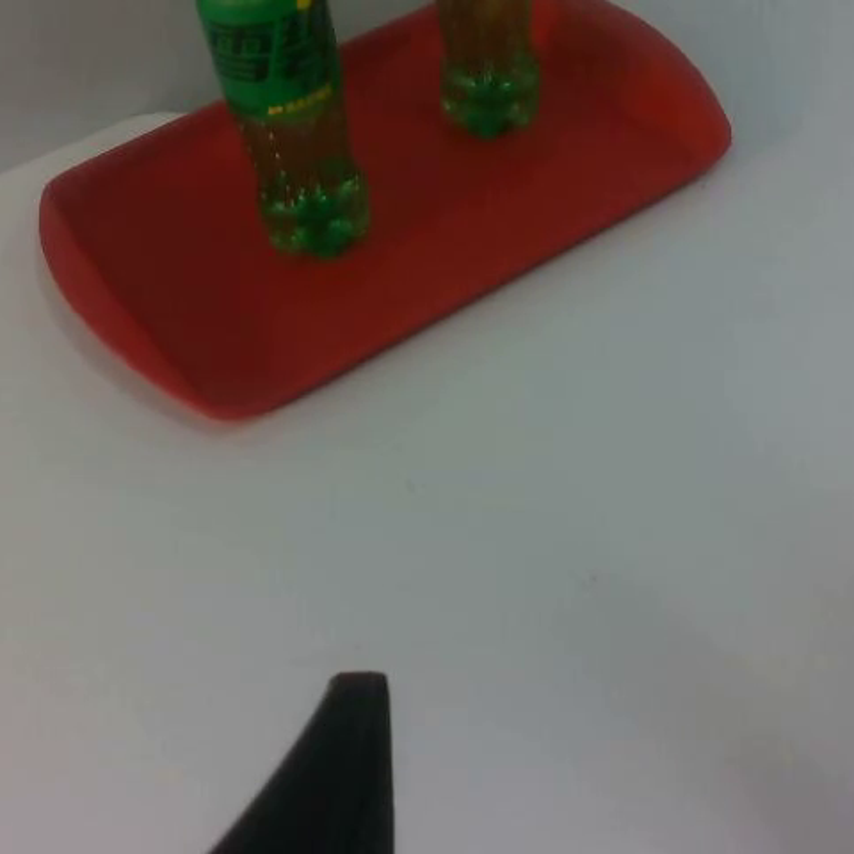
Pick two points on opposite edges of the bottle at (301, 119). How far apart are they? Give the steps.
True size ~ 5.3 cm
Edges: (242, 133), (344, 109)
Size in the image = sqrt((344 - 242)**2 + (133 - 109)**2) = 105 px
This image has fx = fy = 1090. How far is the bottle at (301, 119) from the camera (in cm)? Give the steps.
Distance from the camera = focal length * true size / size in the image = 1090 * 5.3 / 105 = 55.0 cm
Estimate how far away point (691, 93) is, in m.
0.638
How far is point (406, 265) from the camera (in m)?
0.602
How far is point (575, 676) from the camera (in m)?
0.435
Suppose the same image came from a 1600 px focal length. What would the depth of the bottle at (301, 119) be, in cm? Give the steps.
Distance from the camera = focal length * true size / size in the image = 1600 * 5.3 / 105 = 80.8 cm
